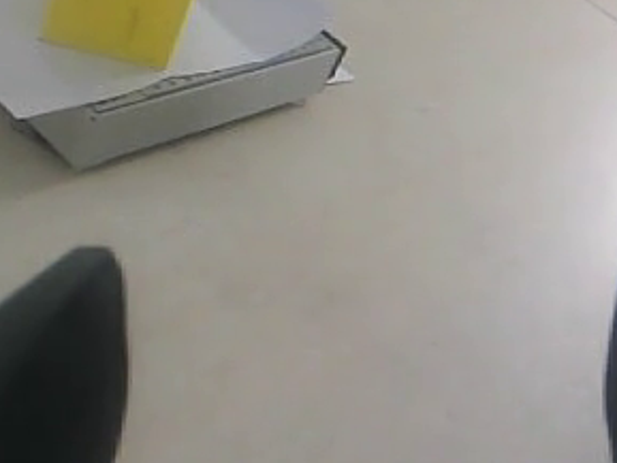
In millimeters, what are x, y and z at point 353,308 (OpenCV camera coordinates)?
(21, 35, 483)

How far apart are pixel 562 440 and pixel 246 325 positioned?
0.492 feet

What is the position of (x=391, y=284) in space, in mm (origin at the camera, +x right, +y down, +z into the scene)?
(41, 26, 506)

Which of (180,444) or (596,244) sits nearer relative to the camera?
(180,444)

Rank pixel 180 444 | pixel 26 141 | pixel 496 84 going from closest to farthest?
1. pixel 180 444
2. pixel 26 141
3. pixel 496 84

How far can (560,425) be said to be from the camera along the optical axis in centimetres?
47.6

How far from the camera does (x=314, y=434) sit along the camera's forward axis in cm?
42.4

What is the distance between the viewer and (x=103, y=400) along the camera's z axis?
115 millimetres

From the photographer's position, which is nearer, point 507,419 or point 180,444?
point 180,444

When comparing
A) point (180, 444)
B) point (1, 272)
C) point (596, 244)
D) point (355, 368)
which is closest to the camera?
point (180, 444)

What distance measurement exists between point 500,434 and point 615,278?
16.1cm

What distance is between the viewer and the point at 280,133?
565 millimetres

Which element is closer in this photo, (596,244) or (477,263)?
(477,263)

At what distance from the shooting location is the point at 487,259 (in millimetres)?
548

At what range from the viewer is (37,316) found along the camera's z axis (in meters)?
0.100

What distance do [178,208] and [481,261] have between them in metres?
0.164

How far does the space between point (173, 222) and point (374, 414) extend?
0.417ft

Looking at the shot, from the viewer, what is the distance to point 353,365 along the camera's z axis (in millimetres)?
457

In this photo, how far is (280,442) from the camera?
414 millimetres

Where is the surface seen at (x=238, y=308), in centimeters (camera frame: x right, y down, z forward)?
(-3.0, 3.3, 45.8)

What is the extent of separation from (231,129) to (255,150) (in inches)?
0.74

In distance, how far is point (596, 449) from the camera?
18.68 inches

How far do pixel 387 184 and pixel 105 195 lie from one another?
16.1 cm
